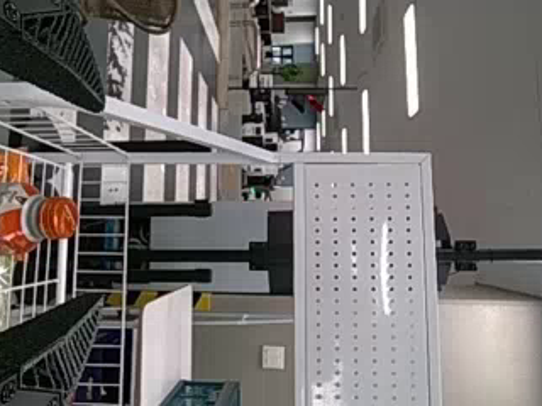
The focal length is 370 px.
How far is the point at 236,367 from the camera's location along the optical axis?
208.6cm

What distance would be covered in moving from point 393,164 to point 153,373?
109.1cm

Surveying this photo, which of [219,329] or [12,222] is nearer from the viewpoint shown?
[12,222]

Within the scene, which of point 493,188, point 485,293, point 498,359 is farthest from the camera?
point 493,188

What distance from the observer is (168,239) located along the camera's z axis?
86.13 inches

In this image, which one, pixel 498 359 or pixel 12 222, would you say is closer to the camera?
pixel 12 222

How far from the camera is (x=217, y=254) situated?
1.402 metres

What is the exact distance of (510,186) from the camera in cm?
246.7

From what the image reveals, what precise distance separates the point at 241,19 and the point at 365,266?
22.913 feet

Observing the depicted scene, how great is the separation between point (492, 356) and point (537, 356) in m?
0.224

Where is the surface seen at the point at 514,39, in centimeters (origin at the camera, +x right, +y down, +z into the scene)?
(162.7, -109.9, 253.7)

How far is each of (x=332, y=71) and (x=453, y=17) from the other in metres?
3.602

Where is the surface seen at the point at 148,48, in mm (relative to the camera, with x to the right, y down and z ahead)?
(-1101, -1389, 3204)

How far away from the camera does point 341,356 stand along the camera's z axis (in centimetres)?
49.6

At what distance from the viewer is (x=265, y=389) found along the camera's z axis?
2.060 metres

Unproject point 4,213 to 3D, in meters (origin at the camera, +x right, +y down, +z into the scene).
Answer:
(-0.222, 0.009, 0.290)

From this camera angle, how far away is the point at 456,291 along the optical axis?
91.91 inches

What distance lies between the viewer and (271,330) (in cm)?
209.1

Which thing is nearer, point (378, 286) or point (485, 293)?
point (378, 286)

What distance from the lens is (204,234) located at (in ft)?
7.169

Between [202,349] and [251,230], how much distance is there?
0.749 meters

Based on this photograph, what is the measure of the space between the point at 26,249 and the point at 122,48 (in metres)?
2.813

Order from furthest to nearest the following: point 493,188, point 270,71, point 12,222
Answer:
point 270,71 > point 493,188 > point 12,222
